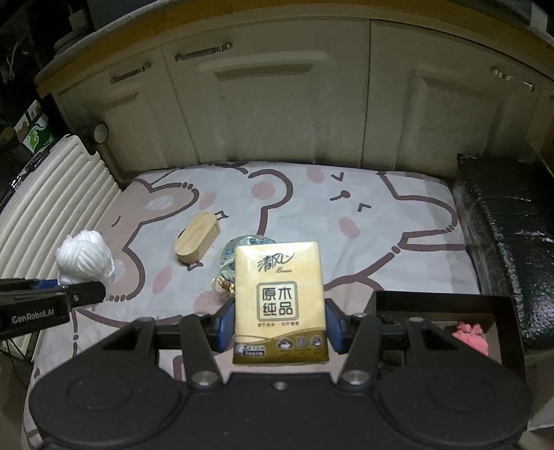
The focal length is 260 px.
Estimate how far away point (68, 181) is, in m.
0.39
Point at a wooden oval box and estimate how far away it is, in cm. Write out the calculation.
Pixel: (197, 238)
Opposite edges: (179, 261), (215, 214)
Size in the image = √((215 - 179)² + (261 - 214)²) = 59 px
Real size ≈ 9.3 cm
Distance = focal length · real size / size in the image = 260 · 9.3 / 59 = 41.0 cm
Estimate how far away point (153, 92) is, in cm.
39.9
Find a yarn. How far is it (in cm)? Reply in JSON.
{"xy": [85, 259], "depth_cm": 15.6}
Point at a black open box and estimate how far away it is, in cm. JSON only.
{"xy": [446, 300], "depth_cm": 24.7}
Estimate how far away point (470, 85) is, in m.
0.28
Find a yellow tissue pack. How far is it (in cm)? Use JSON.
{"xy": [280, 300], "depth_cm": 12.6}
